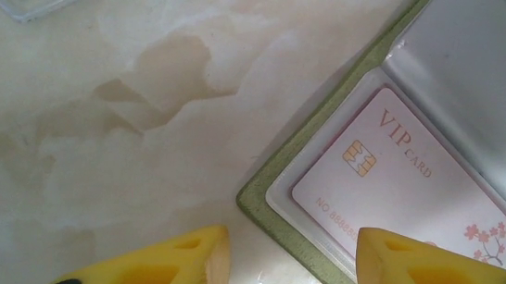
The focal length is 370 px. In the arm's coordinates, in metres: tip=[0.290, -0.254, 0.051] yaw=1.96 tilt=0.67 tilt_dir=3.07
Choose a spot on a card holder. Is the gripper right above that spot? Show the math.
Card holder: at (282, 226)
Where the gripper would land: (257, 222)
Offset right in the image ~ 0.009 m
Offset up in the image ~ -0.002 m
Image right, in the arm's axes = (cos(yaw), sin(yaw)) = (cos(1.96), sin(1.96)) = (-0.379, 0.925)
Image up, in the arm's axes = (-sin(yaw), cos(yaw)) = (-0.925, -0.379)
Move = offset right * image right + offset up * image up = 0.009 * (-0.379, 0.925) + (-0.002) * (-0.925, -0.379) = (-0.002, 0.009) m
Goal = tip + move = (0.290, -0.254) + (-0.002, 0.009) = (0.288, -0.245) m
Length of the move = sqrt((-0.002)**2 + 0.009**2) = 0.009 m
Lined up (within 0.02 m)? 0.009 < 0.02, so yes
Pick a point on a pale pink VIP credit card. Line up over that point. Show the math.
Pale pink VIP credit card: at (398, 183)
Where the gripper would land: (257, 222)
Offset right in the image ~ 0.051 m
Offset up in the image ~ 0.014 m
Image right, in the arm's axes = (cos(yaw), sin(yaw)) = (cos(1.96), sin(1.96)) = (-0.379, 0.925)
Image up, in the arm's axes = (-sin(yaw), cos(yaw)) = (-0.925, -0.379)
Move = offset right * image right + offset up * image up = 0.051 * (-0.379, 0.925) + 0.014 * (-0.925, -0.379) = (-0.032, 0.042) m
Goal = tip + move = (0.290, -0.254) + (-0.032, 0.042) = (0.258, -0.212) m
Length of the move = sqrt((-0.032)**2 + 0.042**2) = 0.053 m
Lined up before the move (within 0.02 m)? 0.053 >= 0.02, so no
